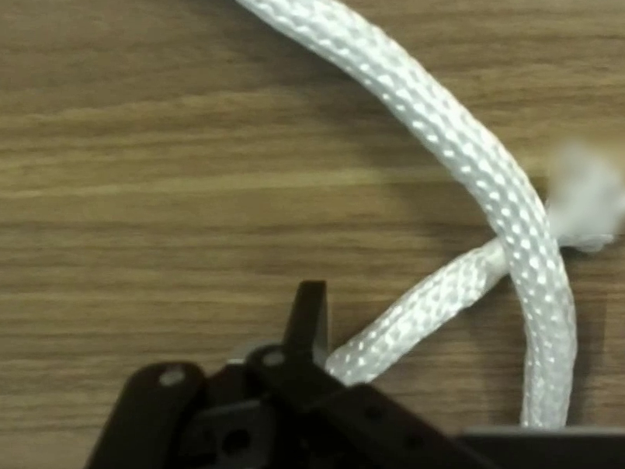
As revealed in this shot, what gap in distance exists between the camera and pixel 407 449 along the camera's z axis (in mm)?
83

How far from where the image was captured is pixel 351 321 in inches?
6.88

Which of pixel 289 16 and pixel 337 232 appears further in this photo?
pixel 337 232

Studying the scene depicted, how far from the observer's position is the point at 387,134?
0.523 ft

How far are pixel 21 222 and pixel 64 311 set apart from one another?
1.14 inches

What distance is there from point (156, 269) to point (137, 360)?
0.101 feet

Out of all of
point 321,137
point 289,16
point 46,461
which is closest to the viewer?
point 289,16

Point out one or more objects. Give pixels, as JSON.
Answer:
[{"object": "white rope", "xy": [422, 100]}]

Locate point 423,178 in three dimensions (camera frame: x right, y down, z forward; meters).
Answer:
(0.032, -0.016, 0.162)

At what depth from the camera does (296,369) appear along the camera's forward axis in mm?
113

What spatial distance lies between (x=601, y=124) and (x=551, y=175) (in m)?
0.020

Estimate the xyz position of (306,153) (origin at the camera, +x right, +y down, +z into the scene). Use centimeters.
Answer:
(-0.2, -2.3, 16.3)

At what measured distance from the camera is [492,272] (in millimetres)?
158

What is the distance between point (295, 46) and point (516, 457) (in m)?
0.116

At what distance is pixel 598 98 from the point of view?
0.152m

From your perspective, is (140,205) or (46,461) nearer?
(140,205)

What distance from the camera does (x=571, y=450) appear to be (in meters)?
0.089

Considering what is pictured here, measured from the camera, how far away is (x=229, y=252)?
17.2 cm
